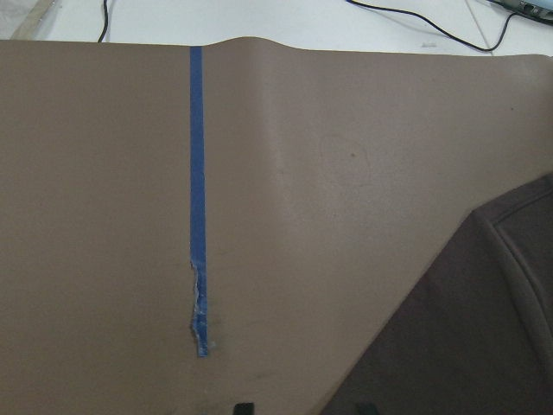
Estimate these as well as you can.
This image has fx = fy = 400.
Please give distance of the surface at (472, 153) from the surface at (31, 302).
0.339 metres

Please give distance of the surface at (290, 28) from the surface at (15, 142).
0.377 metres

Please give distance of the surface at (310, 271) from the surface at (316, 269).
0.005 metres

Which is closest to the camera between the surface at (15, 142) and the surface at (472, 153)?
the surface at (15, 142)

Which of the surface at (290, 28) and the surface at (316, 269) is at the front, depth-wise?
the surface at (316, 269)

